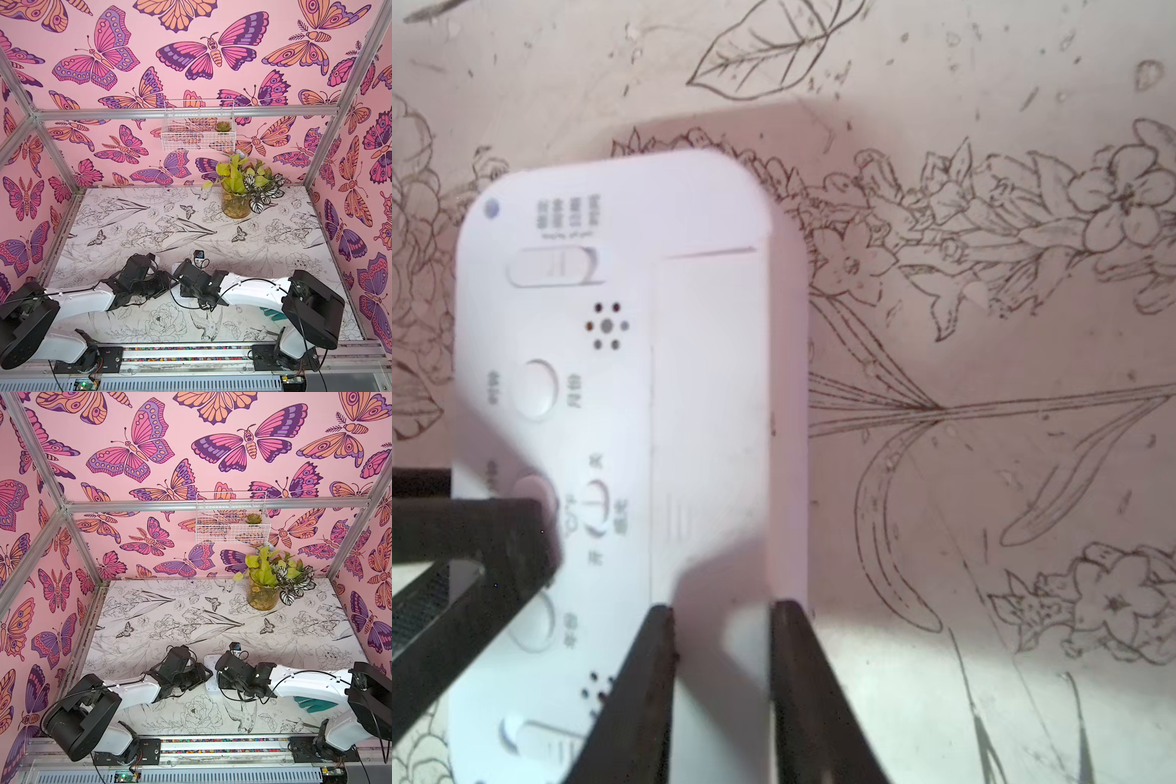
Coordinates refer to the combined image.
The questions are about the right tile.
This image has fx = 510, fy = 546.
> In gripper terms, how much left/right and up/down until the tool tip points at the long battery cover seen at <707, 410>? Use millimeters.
3 left, 35 up
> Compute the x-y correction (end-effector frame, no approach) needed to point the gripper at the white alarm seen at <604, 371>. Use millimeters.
25 left, 37 up
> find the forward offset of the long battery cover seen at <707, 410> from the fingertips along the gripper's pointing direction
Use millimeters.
19
